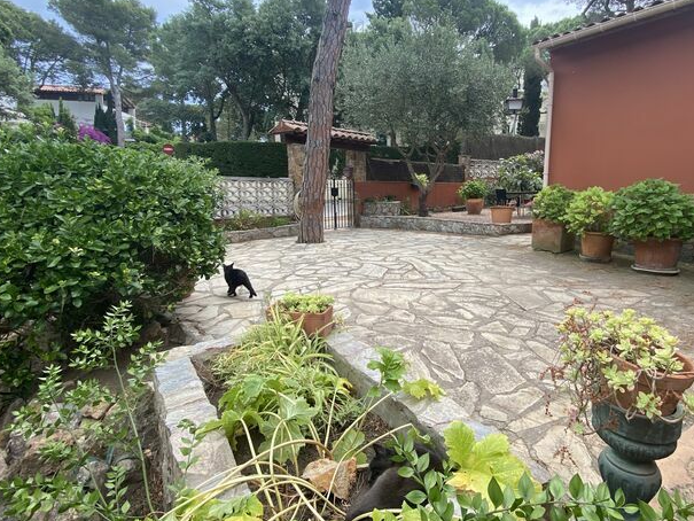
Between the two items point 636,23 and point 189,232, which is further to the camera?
point 636,23

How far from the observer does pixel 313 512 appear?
1.09 metres

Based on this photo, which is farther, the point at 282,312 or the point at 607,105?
the point at 607,105

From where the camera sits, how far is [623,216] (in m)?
4.16

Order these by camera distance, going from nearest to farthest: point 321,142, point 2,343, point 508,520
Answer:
point 508,520, point 2,343, point 321,142

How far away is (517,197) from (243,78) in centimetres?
1229

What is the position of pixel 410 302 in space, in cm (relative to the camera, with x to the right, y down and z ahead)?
(65, 40, 366)

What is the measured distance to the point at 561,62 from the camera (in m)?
5.69

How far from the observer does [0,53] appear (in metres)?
15.2

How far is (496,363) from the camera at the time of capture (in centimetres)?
239

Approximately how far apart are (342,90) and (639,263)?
27.9 feet

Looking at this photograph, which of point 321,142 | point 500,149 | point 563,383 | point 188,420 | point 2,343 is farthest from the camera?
point 500,149

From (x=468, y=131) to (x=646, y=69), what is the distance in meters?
4.59

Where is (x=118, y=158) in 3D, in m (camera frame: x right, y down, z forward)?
(-1.57, -0.74, 2.89)

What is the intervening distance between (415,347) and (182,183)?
2125 millimetres

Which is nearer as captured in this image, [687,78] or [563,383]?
[563,383]

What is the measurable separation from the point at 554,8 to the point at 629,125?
753 cm

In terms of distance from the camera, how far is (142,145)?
3479 millimetres

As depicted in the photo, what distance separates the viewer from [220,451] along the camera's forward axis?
1353 millimetres

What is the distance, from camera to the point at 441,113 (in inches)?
345

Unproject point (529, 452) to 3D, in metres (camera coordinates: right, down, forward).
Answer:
(0.81, 0.83, 1.61)

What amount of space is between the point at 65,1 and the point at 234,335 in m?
30.9

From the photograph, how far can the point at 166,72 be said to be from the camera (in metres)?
19.5
